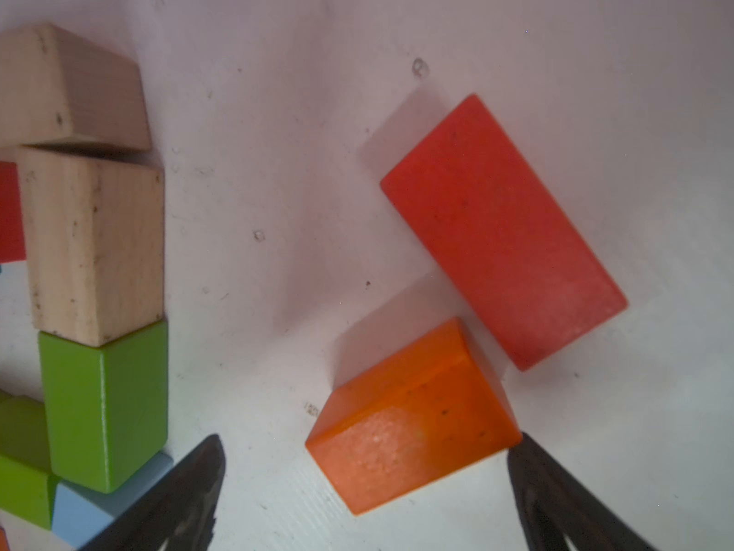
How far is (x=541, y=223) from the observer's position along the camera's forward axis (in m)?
0.075

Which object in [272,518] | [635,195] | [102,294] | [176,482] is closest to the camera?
[176,482]

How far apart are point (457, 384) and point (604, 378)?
0.061 m

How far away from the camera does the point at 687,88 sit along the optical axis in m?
0.085

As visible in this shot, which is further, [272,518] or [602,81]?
[272,518]

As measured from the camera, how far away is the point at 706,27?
0.268ft

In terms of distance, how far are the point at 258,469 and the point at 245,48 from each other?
16.5 centimetres

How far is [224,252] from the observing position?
0.410 feet

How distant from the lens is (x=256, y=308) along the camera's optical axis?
127 mm

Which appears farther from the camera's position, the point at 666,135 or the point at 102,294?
the point at 102,294

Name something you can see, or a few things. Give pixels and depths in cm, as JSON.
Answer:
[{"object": "loose orange block", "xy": [412, 419], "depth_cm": 9.3}, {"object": "red brick", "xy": [502, 233], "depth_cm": 7.7}]

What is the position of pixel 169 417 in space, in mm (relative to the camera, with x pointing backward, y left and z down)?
(-150, 95, 64)

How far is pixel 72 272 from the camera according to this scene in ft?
0.363

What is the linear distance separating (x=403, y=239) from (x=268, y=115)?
6.3cm

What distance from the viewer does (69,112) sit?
98 millimetres

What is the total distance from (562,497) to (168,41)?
0.179 meters

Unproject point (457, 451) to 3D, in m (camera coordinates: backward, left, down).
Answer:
(-0.092, -0.027, 0.049)

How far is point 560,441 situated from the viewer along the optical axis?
0.116 m
